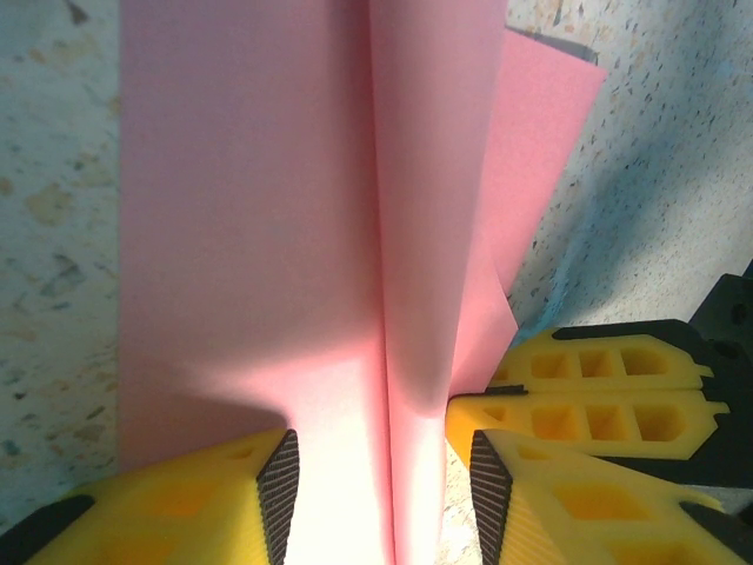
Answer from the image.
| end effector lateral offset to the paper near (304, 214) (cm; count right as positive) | -1.2 |
